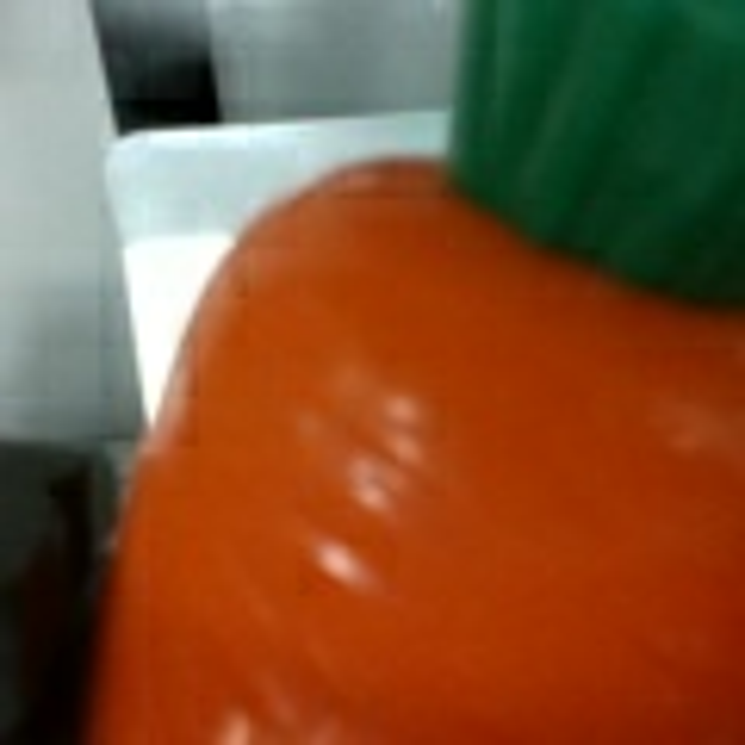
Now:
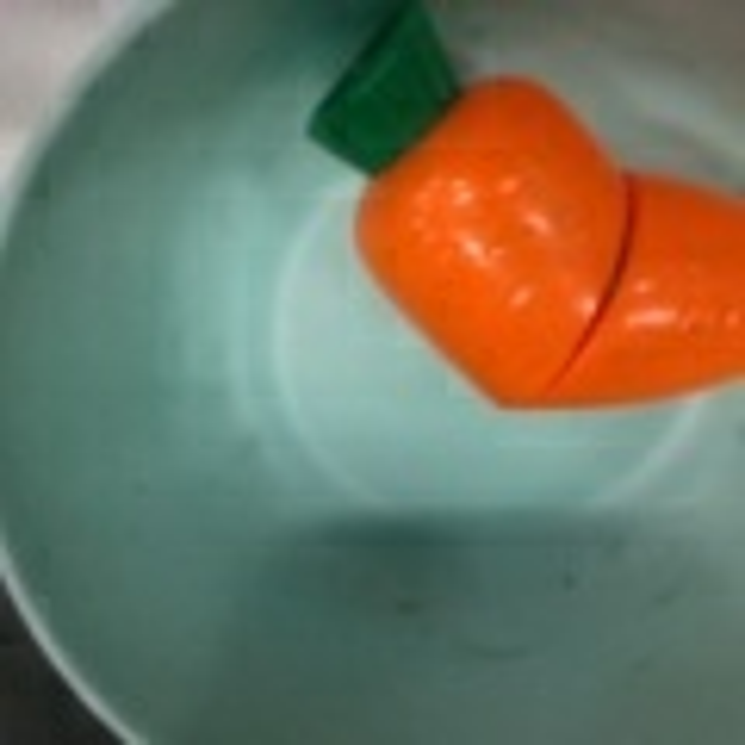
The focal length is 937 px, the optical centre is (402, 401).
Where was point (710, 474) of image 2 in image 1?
out of view
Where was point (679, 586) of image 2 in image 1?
out of view
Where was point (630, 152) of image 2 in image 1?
out of view
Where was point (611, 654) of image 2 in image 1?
out of view
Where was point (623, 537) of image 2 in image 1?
out of view
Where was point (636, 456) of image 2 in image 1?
out of view
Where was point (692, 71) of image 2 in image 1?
out of view
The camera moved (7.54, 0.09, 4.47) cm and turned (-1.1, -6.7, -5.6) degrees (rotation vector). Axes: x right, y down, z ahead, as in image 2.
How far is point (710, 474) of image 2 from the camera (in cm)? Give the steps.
Match in image 1: out of view, so can't triangulate
Estimated depth ≈ 16.4 cm
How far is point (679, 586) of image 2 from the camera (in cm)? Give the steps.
Match in image 1: out of view, so can't triangulate
Estimated depth ≈ 16.5 cm
